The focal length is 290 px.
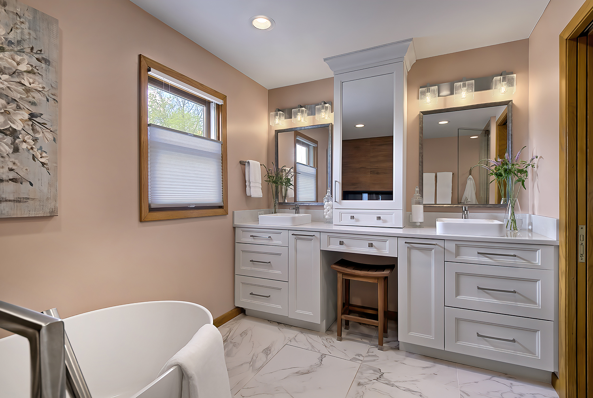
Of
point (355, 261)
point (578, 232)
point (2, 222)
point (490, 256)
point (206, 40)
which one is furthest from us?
point (355, 261)

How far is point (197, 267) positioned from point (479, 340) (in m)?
2.14

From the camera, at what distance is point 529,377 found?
188cm

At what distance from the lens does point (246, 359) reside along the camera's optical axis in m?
2.11

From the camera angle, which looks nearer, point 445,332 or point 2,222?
point 2,222

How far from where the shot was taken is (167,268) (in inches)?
85.4

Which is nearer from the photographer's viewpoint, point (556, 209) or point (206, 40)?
point (556, 209)

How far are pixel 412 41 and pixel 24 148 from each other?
2701 mm

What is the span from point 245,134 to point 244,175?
433mm

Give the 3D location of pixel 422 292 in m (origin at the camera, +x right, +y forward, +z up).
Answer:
(0.91, 2.10, -0.68)

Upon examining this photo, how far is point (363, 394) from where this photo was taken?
173 centimetres

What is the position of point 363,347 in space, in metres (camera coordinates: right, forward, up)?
(0.53, 2.28, -1.16)

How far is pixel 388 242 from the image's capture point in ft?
7.30

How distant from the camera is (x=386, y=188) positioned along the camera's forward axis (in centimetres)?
262

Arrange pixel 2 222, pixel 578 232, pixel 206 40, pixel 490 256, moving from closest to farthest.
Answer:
pixel 2 222, pixel 578 232, pixel 490 256, pixel 206 40

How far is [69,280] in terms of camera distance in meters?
1.59

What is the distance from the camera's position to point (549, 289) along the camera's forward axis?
5.80 ft

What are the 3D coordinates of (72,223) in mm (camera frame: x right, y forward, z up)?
(-1235, 1605, -134)

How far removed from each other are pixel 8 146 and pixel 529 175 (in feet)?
10.7

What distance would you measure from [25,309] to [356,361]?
84.2 inches

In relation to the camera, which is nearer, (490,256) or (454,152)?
(490,256)

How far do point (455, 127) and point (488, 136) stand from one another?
0.27 m

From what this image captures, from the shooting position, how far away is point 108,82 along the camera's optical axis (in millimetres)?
1794
